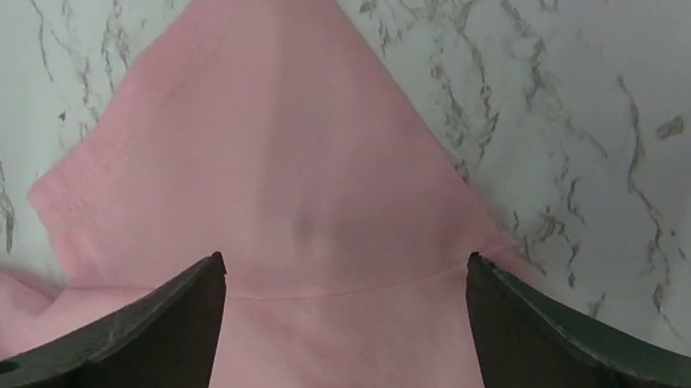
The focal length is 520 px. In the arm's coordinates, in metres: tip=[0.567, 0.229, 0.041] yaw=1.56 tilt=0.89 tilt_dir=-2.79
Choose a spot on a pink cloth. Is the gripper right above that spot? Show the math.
Pink cloth: pixel (257, 138)
Going straight down, the gripper lands at: (371, 258)
Gap right in the image ≈ -0.042 m
Gap up in the image ≈ 0.041 m
Image right, in the arm's axes = (cos(yaw), sin(yaw)) = (cos(1.56), sin(1.56)) = (0.011, 1.000)
Image up, in the arm's axes = (-sin(yaw), cos(yaw)) = (-1.000, 0.011)
Move = gap right × image right + gap up × image up = -0.042 × (0.011, 1.000) + 0.041 × (-1.000, 0.011) = (-0.041, -0.042) m
Target = tip + move = (0.567, 0.229) + (-0.041, -0.042) = (0.526, 0.187) m
Distance to move = √((-0.041)² + (-0.042)²) = 0.059 m
Lined up (within 0.02 m)? 0.059 ≥ 0.02, so no
